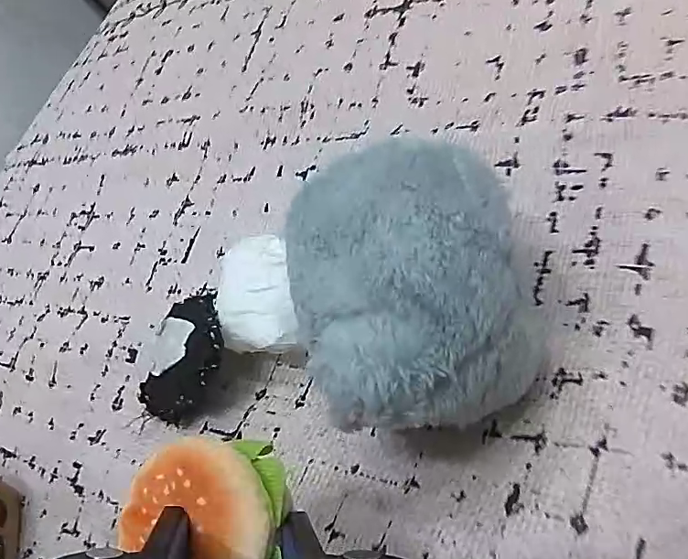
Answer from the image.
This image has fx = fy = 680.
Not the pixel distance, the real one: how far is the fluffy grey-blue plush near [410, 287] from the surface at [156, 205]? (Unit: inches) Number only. 9.4
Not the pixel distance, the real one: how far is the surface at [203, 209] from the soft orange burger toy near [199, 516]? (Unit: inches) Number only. 9.5
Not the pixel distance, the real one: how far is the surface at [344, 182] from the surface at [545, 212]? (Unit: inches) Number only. 3.3
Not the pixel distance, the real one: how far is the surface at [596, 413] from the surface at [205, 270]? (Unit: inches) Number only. 8.0
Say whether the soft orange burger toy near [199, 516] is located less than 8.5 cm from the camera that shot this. no
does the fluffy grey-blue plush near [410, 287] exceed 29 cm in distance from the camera no
